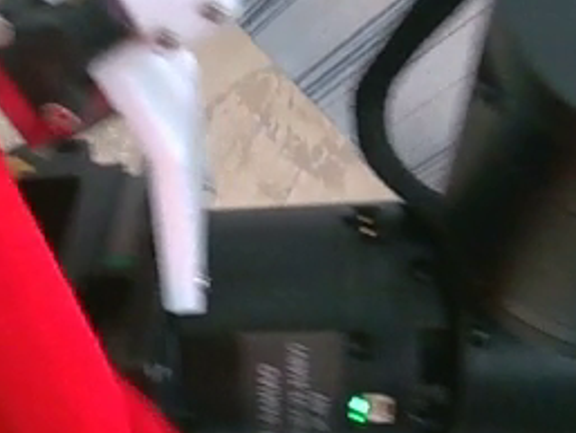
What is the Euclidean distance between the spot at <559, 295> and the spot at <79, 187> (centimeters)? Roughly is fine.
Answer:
I get 10 centimeters.
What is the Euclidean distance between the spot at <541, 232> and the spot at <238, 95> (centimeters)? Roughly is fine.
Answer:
I get 46 centimeters.
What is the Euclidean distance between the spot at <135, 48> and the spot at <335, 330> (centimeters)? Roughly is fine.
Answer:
I get 7 centimeters.
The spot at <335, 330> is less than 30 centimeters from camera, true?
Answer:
yep
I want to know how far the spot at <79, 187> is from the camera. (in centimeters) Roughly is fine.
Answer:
The camera is 19 centimeters from the spot at <79, 187>.
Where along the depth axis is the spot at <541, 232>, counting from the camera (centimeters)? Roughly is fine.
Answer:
The spot at <541, 232> sits about 13 centimeters away.
